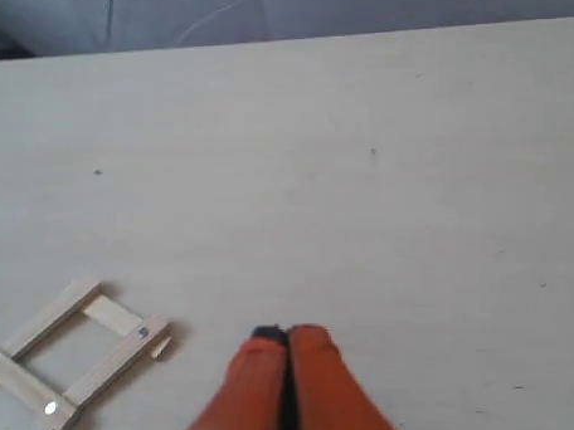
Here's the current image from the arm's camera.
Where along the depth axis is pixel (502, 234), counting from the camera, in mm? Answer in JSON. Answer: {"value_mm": 466}
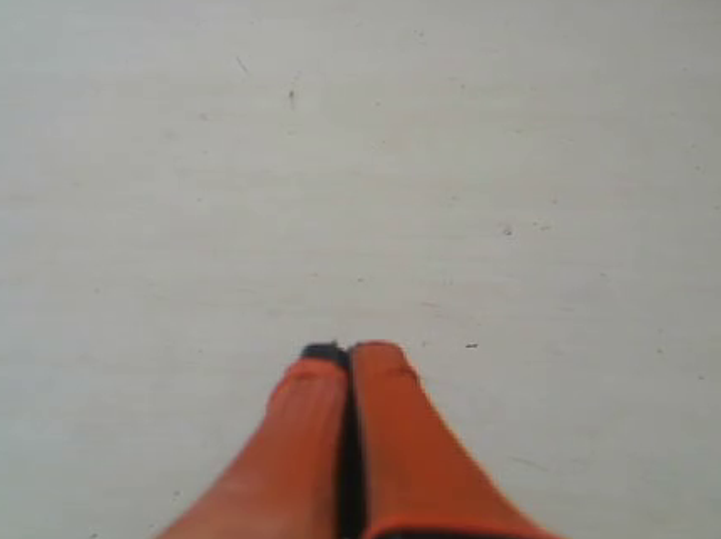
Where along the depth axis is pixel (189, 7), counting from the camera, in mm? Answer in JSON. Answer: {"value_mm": 631}
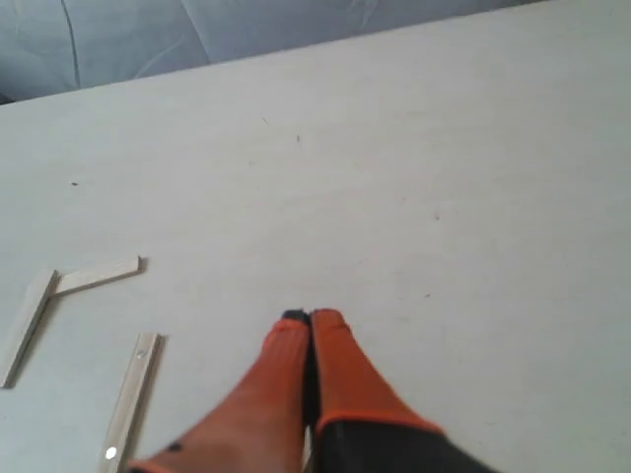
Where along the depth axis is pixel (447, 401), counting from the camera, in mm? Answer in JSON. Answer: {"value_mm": 332}
